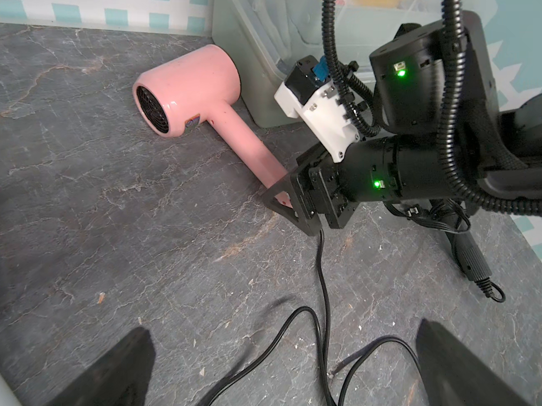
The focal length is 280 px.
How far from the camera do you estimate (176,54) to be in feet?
1.348

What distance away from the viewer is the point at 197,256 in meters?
0.308

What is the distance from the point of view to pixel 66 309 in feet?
0.827

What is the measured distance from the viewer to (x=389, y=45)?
0.575 feet

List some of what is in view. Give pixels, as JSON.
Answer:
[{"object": "cord", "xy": [321, 277]}]

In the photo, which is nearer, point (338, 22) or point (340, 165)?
point (340, 165)

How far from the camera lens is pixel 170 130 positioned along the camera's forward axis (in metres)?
0.315

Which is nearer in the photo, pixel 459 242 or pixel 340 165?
pixel 340 165

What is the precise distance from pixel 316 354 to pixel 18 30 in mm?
495

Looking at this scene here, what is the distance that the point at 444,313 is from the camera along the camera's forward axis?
0.398m

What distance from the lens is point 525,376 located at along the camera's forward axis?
40.5cm

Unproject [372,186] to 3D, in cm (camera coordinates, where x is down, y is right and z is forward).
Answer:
(-1.4, 8.9, 23.8)

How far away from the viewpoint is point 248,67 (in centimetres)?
36.4

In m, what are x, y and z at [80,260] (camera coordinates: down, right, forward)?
(0.049, -0.175, 0.269)

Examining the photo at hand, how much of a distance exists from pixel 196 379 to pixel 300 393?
0.343 feet

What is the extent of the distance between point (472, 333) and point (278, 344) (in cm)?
30.4

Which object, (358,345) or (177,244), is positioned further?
(358,345)

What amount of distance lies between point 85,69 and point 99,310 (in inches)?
10.67
